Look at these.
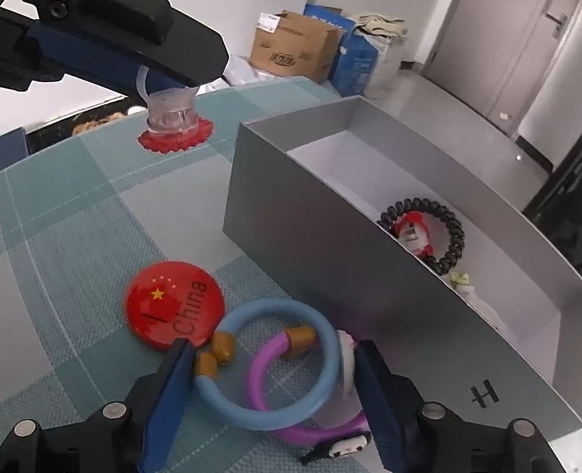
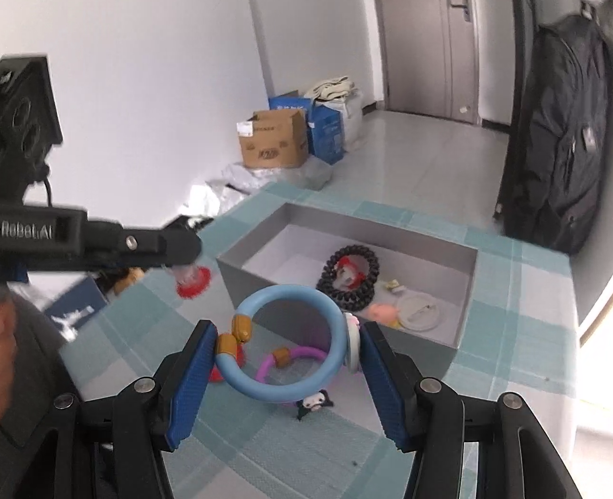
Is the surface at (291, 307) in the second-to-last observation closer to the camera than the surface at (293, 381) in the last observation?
Yes.
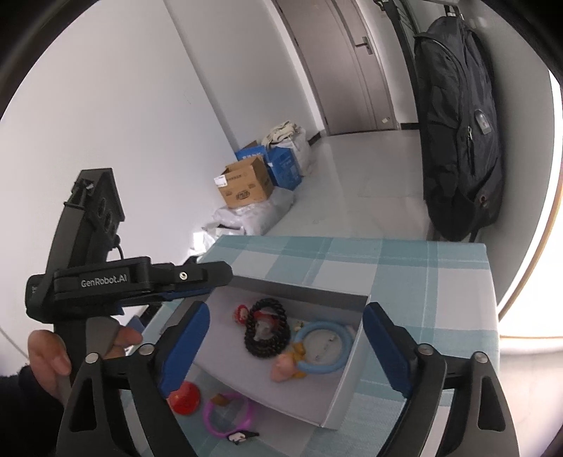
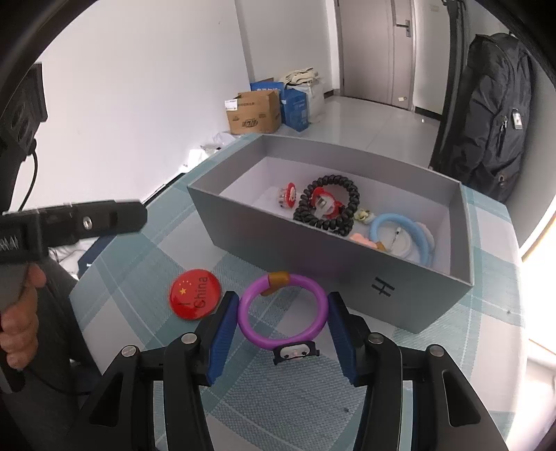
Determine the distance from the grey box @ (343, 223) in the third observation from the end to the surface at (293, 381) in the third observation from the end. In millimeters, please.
137 millimetres.
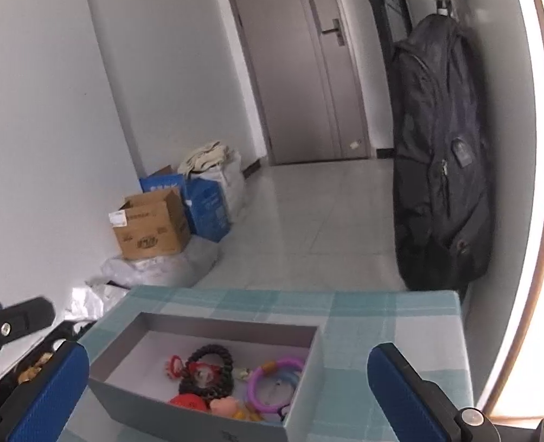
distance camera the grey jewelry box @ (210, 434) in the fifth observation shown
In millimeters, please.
190 millimetres.
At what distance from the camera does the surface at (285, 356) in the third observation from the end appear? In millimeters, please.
171 millimetres.
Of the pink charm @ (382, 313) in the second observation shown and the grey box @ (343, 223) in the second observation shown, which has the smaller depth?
The pink charm.
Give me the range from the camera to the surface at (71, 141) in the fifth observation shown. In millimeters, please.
1098 millimetres.
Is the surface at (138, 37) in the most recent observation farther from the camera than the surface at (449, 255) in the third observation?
Yes.
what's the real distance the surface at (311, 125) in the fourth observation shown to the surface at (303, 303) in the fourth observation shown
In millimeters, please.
1544 millimetres.
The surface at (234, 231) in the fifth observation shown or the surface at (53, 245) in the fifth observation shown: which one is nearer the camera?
The surface at (53, 245) in the fifth observation shown.
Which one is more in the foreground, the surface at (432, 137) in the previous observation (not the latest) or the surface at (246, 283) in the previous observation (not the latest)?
The surface at (246, 283) in the previous observation (not the latest).
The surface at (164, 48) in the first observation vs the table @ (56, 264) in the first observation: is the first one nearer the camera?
Yes.
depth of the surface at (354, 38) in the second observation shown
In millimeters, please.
1814 millimetres.
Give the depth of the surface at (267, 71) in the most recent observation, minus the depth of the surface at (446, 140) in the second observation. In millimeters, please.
735 millimetres.
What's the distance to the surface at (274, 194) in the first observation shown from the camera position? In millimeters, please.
127 millimetres.
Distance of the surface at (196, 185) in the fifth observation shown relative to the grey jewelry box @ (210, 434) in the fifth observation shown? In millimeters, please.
1365 millimetres.
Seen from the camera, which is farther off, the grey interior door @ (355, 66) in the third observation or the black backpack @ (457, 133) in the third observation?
The grey interior door.
